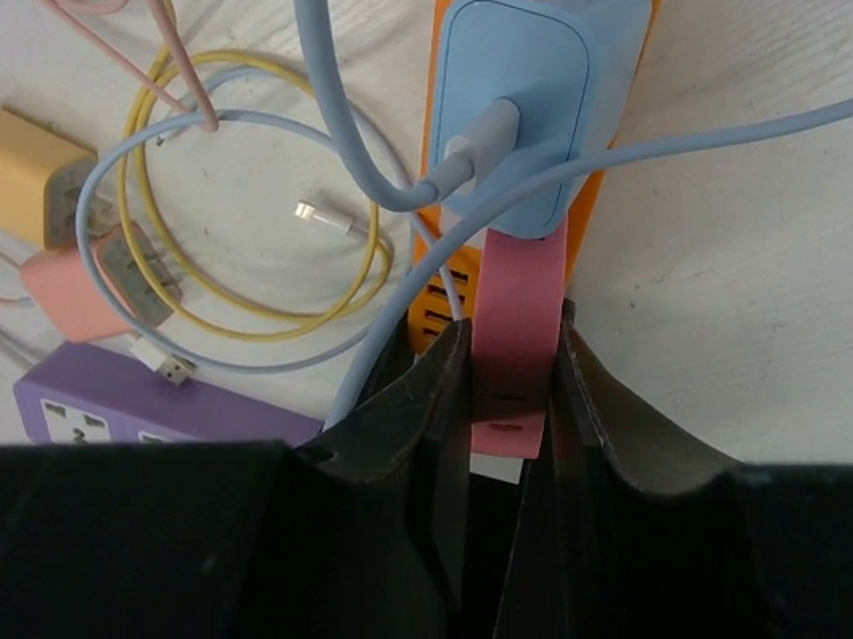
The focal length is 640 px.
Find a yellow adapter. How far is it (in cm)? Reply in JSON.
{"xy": [39, 171], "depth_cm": 22.8}
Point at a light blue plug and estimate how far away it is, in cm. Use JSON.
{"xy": [549, 36], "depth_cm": 10.8}
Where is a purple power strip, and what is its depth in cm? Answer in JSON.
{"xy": [89, 393], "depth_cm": 28.8}
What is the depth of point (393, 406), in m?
0.094
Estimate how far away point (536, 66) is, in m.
0.111
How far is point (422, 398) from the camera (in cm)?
9.7
